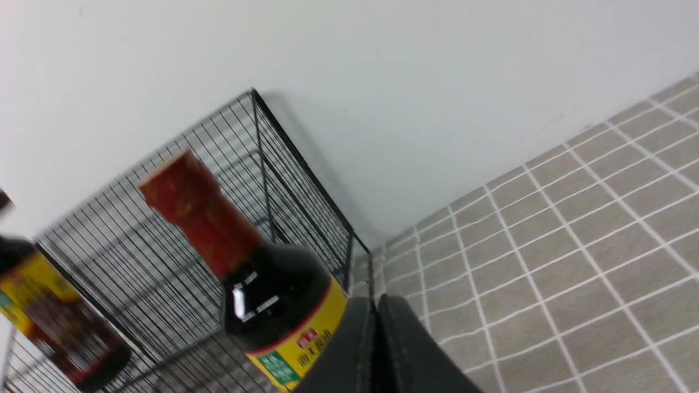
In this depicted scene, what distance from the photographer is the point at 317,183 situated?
58.7 cm

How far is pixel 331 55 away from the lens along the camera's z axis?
53.2 cm

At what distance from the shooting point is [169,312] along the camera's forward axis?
0.685 meters

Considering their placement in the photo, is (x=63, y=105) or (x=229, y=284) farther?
(x=63, y=105)

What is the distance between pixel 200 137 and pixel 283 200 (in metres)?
0.121

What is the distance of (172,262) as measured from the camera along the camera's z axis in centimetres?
64.8

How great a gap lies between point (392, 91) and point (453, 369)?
490 millimetres

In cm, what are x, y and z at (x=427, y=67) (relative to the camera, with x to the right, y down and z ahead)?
(7.3, -14.9, 53.6)

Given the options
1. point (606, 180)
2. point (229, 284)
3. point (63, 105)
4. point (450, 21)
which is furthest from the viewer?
point (63, 105)

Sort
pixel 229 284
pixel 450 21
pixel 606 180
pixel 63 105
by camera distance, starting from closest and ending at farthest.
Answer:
1. pixel 229 284
2. pixel 606 180
3. pixel 450 21
4. pixel 63 105

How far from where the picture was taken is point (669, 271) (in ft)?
1.129

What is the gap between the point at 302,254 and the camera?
272mm

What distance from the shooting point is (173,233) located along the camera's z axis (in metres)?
0.629

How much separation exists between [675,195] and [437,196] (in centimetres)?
25.7

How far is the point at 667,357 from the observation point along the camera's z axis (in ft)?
0.968

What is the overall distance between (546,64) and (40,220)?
63.1 cm

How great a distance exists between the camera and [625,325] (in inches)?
12.97

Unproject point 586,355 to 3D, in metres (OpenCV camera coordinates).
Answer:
(0.149, 0.099, 0.328)

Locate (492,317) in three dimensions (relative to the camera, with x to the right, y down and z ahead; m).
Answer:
(0.109, 0.092, 0.407)

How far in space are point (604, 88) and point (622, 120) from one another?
1.57 inches

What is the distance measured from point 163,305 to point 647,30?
670 mm

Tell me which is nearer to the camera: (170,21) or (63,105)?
(170,21)

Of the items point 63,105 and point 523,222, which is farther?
point 63,105
